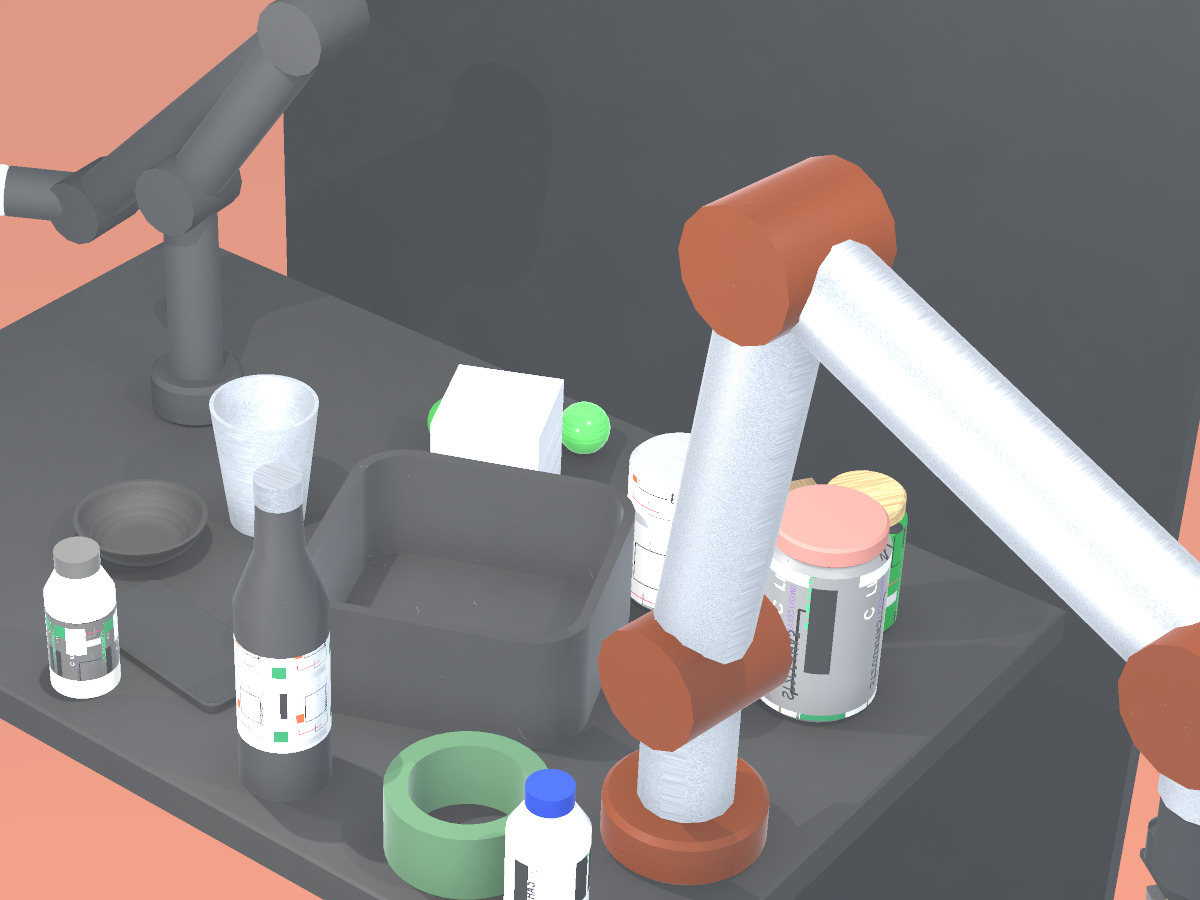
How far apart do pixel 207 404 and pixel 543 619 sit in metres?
0.350

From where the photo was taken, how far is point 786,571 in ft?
6.206

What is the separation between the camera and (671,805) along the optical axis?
5.919ft

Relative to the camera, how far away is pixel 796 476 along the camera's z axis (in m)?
2.371

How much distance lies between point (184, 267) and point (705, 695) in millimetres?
634

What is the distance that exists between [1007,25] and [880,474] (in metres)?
0.334

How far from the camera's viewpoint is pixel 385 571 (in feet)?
6.803

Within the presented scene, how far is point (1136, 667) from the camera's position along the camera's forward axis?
4.771ft

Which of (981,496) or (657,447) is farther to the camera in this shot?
(657,447)

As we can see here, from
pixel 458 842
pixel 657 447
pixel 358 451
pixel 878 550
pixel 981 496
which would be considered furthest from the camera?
pixel 358 451

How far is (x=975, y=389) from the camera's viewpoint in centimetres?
151.0

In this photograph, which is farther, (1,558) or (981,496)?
(1,558)

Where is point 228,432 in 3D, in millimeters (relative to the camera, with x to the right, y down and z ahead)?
(-262, -12, 2053)

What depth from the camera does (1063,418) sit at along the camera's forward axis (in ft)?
7.155

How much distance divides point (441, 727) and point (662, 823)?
0.192 meters

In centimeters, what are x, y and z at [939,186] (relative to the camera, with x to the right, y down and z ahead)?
(25.1, -19.5, 215.7)

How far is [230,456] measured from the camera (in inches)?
81.39

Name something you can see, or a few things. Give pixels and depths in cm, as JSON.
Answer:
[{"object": "bottle", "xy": [81, 621], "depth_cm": 191.0}, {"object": "jar", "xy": [830, 600], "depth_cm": 189.0}]
